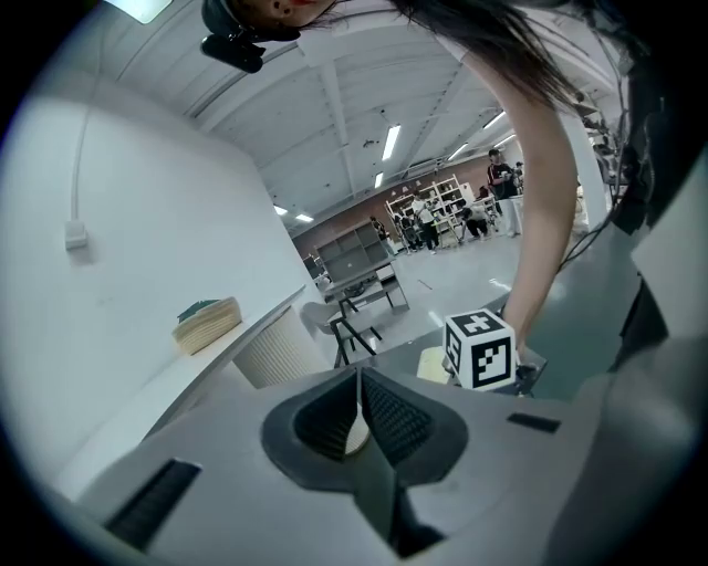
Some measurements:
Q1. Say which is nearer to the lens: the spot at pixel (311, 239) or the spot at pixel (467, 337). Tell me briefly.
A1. The spot at pixel (467, 337) sits closer.

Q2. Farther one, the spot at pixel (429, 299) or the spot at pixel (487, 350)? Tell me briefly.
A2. The spot at pixel (429, 299) is the more distant one.

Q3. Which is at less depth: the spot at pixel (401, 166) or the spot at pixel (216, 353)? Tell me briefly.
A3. The spot at pixel (216, 353).

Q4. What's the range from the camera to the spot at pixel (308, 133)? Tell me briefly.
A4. 1.86 m or so.

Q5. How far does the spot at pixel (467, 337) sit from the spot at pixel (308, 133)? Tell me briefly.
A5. I get 2.92 m.

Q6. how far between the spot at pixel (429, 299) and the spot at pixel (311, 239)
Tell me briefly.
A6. About 3.59 m.

